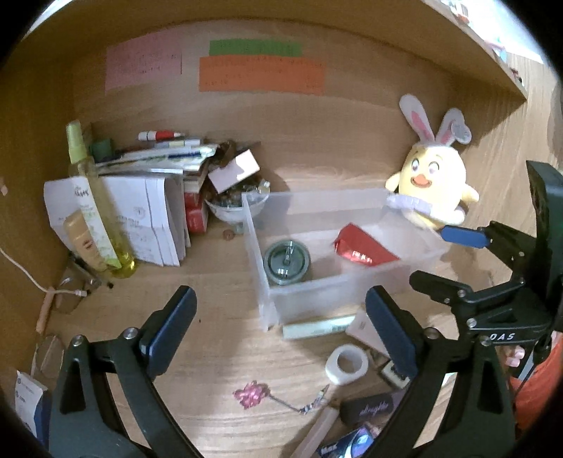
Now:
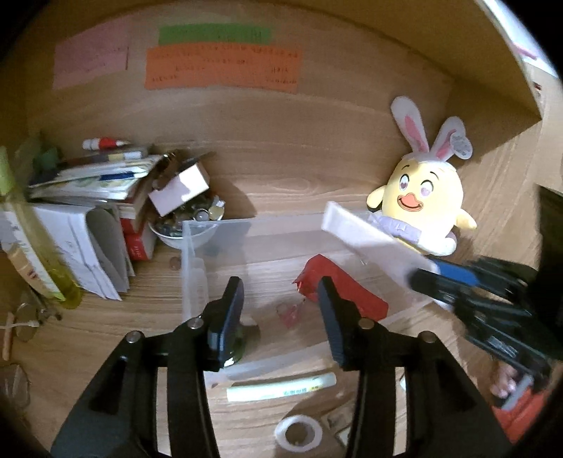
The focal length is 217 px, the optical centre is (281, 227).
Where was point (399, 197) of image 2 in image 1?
[412, 178]
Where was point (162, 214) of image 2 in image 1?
[219, 191]
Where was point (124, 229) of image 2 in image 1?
[186, 202]
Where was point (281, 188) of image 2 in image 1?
[313, 174]
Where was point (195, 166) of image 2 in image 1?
[249, 151]
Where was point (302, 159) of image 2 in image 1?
[330, 149]
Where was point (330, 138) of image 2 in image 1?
[351, 131]
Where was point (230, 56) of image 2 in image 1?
[269, 66]
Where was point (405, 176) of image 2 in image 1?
[416, 160]
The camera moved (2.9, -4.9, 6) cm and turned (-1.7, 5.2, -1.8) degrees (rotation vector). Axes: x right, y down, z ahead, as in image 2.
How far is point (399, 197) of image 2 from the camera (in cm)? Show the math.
Same point in image 1: (412, 178)
Lens distortion: too large to triangulate
Depth ~ 31.6 cm
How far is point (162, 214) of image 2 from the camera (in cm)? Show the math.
Same point in image 1: (219, 191)
Lens distortion: too large to triangulate
Depth ~ 23.6 cm
